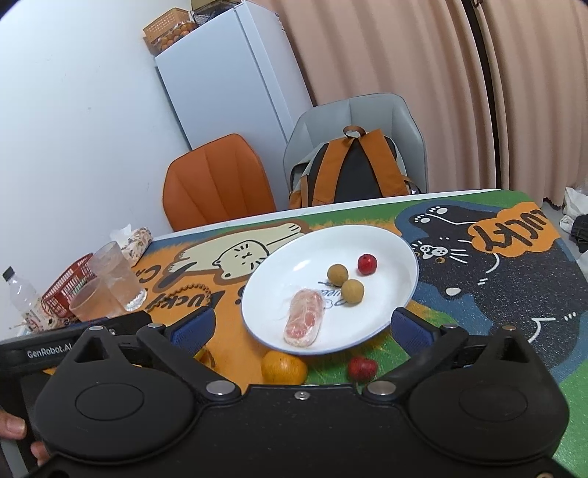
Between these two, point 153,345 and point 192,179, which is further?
point 192,179

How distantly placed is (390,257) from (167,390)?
1.001 ft

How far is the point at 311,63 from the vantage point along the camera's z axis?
49.89 inches

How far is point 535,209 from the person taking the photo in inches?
12.55

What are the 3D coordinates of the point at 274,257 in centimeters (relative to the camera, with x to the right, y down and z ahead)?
(-3.8, 2.1, 37.8)

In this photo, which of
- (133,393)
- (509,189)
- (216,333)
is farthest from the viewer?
(509,189)

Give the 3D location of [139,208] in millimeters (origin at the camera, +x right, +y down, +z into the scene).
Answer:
(-670, -141, 982)

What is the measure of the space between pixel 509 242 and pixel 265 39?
44.92 inches

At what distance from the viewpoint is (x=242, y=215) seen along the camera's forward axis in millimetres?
1193

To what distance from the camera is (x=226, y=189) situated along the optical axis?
1.158 m

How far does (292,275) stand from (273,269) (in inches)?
1.06

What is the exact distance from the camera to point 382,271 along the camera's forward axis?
324 mm

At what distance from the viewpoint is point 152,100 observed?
102.9 cm

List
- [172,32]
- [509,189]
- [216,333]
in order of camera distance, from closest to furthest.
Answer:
[216,333] → [172,32] → [509,189]

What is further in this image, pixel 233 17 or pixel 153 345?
pixel 233 17

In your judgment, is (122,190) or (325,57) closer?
(122,190)

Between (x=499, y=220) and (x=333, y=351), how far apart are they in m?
0.322

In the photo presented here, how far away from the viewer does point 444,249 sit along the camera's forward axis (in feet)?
1.096

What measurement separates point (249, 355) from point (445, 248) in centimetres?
28.6

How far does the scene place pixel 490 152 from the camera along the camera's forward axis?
1.205m

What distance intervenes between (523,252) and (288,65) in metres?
1.280

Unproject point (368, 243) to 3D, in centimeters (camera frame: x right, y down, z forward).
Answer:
(8.7, 0.1, 35.5)

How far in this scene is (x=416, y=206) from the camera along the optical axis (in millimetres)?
445
